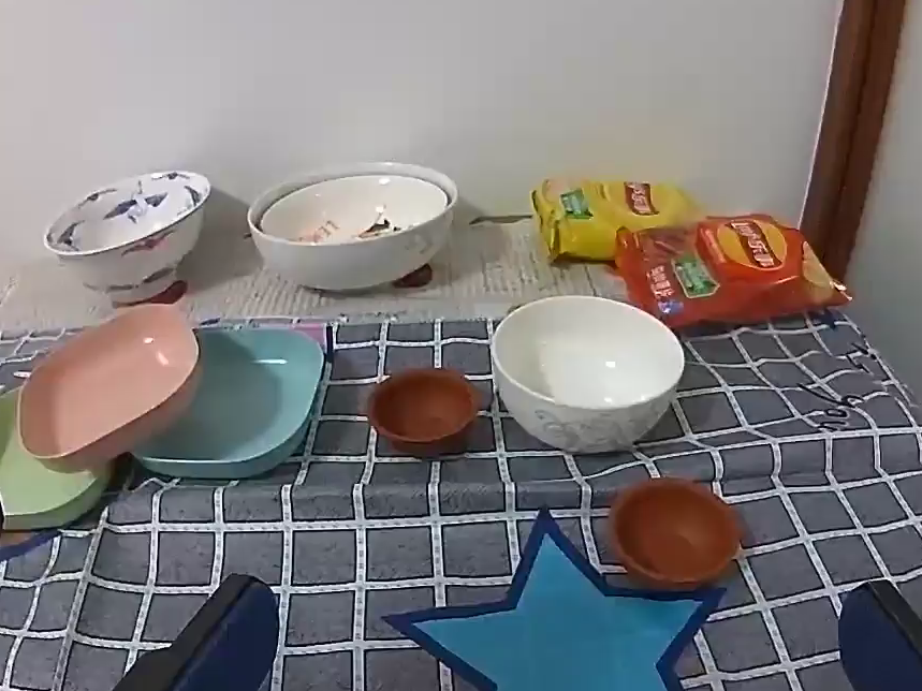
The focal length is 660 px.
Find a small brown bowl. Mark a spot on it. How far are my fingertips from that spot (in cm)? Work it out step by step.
Where the fingertips would meet: at (566, 575), depth ≈ 12.9 cm
Small brown bowl: at (424, 410), depth ≈ 43.0 cm
Ahead = object depth - fingertip depth = 43.0 - 12.9 = 30.1 cm
Right of the fingertips ≈ -9.1 cm
Down from the fingertips ≈ -2.5 cm
Straight-line distance = sqrt(ahead^2 + right^2 + down^2) = sqrt(30.1^2 + (-9.1)^2 + (-2.5)^2) = 31.5 cm
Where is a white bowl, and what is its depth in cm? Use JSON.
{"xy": [585, 371], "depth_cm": 46.1}
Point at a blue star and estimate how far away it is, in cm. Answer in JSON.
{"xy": [567, 662], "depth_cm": 30.6}
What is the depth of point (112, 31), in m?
0.490
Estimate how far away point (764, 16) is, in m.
0.617
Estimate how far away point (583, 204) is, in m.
0.609
